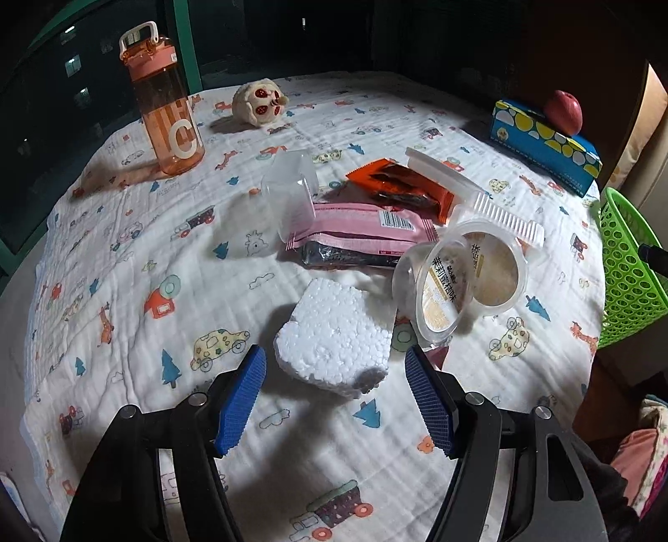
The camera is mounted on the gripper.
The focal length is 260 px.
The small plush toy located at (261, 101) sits 320mm from the camera.
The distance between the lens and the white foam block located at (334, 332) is 143mm.
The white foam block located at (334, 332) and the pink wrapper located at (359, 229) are 93mm apart.
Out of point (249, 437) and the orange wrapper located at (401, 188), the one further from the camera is the orange wrapper located at (401, 188).
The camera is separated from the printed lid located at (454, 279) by 163mm.
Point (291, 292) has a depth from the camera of 191mm.
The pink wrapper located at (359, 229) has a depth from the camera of 199mm.
